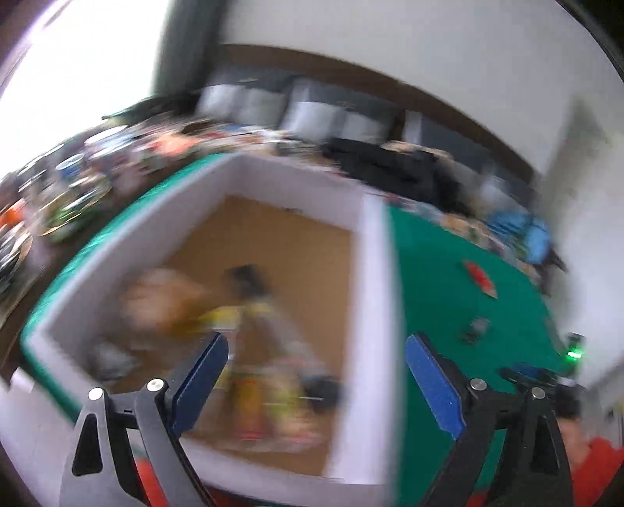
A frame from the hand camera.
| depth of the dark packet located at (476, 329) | 39.7 cm |
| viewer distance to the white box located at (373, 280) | 28.0 cm |
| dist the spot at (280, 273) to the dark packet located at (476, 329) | 39.9 cm |
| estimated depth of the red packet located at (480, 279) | 53.1 cm |
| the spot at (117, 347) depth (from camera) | 18.2 cm |
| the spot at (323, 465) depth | 18.9 cm |
